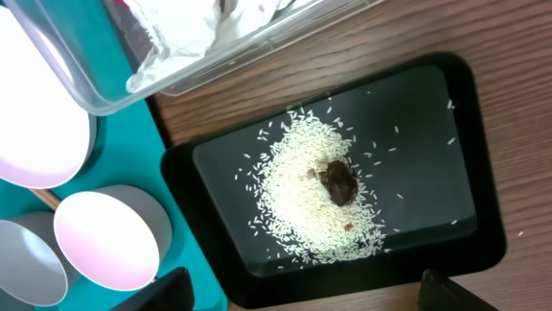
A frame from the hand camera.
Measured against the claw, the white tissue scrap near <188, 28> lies left.
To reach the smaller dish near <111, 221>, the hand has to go left.
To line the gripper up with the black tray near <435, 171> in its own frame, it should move 11.7 cm to the right and 4.4 cm down.
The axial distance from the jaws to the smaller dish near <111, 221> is 20.7 cm.
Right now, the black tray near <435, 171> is 22.1 cm from the gripper tips.
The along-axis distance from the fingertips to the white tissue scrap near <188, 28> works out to 16.5 cm.
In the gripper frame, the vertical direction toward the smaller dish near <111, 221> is down.
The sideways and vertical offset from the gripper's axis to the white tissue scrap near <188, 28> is 8.2 cm to the left and 7.2 cm up.
